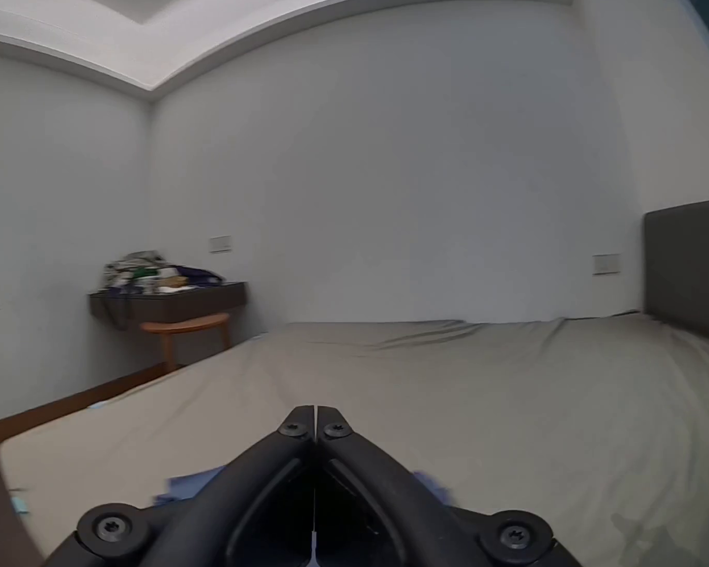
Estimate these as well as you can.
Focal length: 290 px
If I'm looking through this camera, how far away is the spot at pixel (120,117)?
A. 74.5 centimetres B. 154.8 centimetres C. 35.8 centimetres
B.
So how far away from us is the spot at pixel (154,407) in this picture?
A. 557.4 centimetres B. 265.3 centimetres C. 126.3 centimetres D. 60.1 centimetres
D.
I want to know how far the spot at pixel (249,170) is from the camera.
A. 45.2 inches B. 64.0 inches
B.
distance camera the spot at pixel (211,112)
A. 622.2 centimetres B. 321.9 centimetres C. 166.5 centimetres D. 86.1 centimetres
C.
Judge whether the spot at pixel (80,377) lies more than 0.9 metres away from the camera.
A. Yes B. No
A.
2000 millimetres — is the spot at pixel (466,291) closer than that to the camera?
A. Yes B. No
A.
